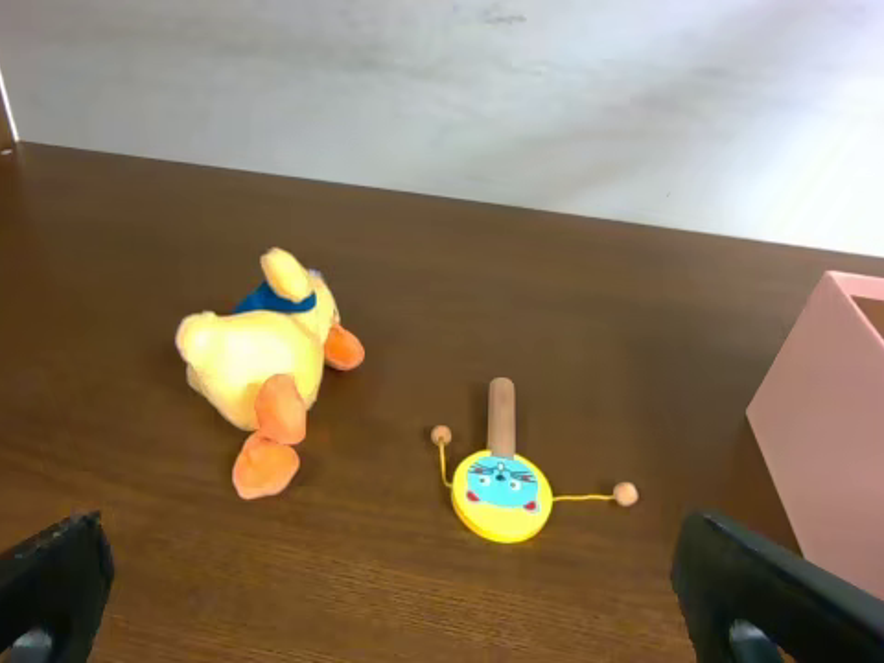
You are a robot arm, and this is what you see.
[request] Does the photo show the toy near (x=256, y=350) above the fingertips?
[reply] Yes
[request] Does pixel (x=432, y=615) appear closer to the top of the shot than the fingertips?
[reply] No
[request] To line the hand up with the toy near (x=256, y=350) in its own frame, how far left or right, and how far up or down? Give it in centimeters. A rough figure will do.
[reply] Left: 7 cm, down: 7 cm
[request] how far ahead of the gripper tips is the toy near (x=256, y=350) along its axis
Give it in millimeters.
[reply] 199 mm
